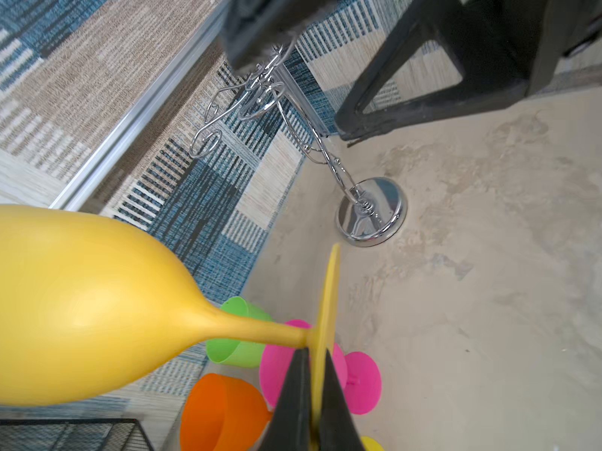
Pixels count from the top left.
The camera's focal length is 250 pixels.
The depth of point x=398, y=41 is 0.120 m.
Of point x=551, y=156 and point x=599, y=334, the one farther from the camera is point x=551, y=156.
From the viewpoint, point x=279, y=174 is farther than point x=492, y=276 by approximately 0.402 m.
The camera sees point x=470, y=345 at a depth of 0.321 m.
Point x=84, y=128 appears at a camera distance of 0.437 m.
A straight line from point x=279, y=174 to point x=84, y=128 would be 0.429 m long.
